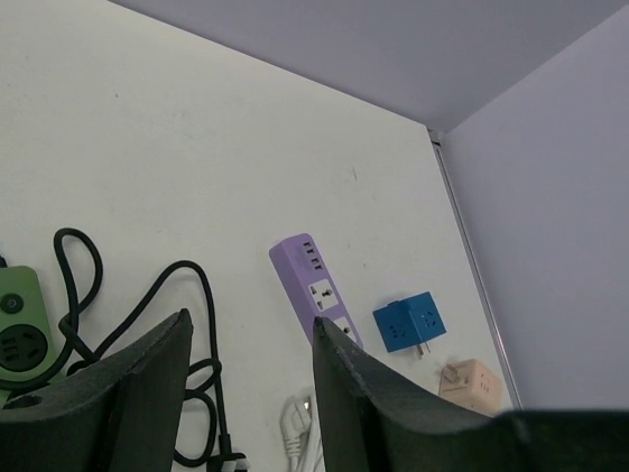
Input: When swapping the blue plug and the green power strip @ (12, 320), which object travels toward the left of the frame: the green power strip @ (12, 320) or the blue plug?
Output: The blue plug
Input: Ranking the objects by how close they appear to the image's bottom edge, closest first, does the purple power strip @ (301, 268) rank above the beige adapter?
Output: No
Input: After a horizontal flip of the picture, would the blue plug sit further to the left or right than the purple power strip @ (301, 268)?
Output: Left
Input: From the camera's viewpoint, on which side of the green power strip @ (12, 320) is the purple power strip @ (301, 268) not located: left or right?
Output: Left
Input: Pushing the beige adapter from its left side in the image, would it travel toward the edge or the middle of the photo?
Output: The edge
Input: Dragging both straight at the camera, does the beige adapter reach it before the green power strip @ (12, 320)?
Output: No
